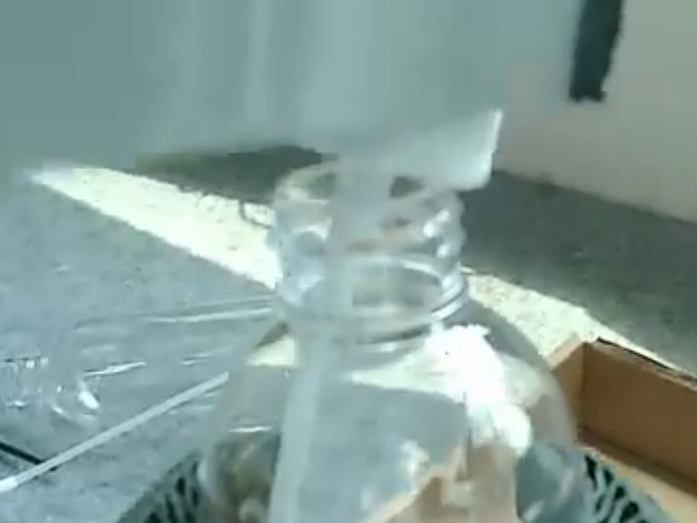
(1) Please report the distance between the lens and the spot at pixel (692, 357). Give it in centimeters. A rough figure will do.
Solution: approx. 36cm
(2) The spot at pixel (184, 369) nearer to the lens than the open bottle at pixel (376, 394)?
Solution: nope
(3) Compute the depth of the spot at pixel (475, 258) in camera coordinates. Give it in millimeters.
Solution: approx. 438mm
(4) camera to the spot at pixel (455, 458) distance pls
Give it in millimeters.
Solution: approx. 93mm
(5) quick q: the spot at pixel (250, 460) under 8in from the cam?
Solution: yep
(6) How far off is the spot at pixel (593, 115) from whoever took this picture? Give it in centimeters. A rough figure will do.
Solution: approx. 47cm
